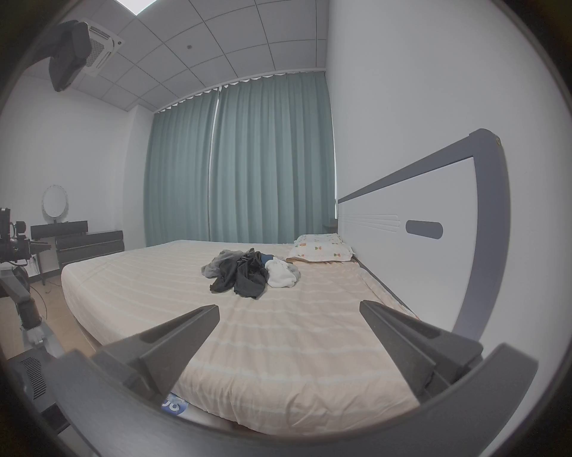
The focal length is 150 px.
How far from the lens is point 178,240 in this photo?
1697 millimetres

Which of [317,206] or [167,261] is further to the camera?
[317,206]

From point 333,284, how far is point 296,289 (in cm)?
16.5

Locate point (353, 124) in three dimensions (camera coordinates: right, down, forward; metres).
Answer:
(0.477, -0.741, 0.905)

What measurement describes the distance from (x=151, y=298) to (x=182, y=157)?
2420 mm

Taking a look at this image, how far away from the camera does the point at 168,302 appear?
1.459 ft

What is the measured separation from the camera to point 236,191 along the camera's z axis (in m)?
1.974

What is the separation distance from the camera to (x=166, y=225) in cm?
220.7

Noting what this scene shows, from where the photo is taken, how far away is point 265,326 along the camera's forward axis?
0.376m

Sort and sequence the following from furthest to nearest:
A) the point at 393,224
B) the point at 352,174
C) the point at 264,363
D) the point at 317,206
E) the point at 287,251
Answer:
1. the point at 317,206
2. the point at 287,251
3. the point at 352,174
4. the point at 393,224
5. the point at 264,363

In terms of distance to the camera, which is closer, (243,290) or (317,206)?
(243,290)

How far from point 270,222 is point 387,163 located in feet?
5.132

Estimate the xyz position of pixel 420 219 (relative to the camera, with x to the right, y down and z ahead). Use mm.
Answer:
(359, -25, 327)

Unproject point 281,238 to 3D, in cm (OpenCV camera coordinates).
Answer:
(-6.2, 12.3, 195.2)

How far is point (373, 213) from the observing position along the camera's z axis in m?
0.671

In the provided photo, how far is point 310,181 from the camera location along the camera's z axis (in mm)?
1850

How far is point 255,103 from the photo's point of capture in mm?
1819

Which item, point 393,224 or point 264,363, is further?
point 393,224

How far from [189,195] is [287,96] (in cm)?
202.5

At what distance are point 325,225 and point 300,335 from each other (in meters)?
1.613

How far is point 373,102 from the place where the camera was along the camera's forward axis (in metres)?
0.540

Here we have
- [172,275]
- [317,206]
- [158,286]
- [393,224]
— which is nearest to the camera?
[393,224]

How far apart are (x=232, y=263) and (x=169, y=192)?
229.9 cm
